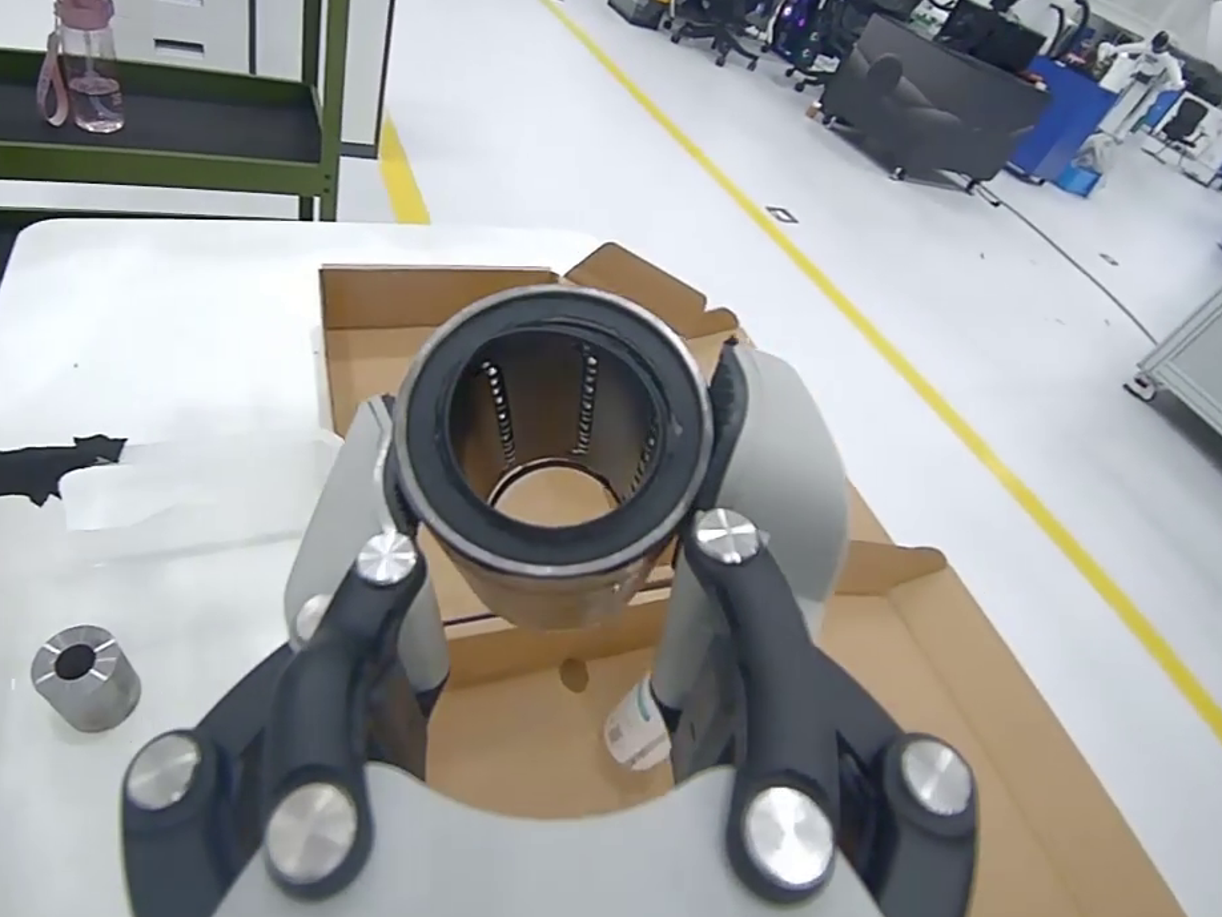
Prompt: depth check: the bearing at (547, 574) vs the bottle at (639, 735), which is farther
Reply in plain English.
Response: Out of the bearing at (547, 574) and the bottle at (639, 735), the one further from the camera is the bottle.

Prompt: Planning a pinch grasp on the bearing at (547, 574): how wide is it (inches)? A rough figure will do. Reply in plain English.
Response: The real width of the bearing at (547, 574) is roughly 2 in.

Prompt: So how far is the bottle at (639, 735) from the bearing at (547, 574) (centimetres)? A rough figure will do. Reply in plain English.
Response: The bottle at (639, 735) and the bearing at (547, 574) are 31 cm apart.

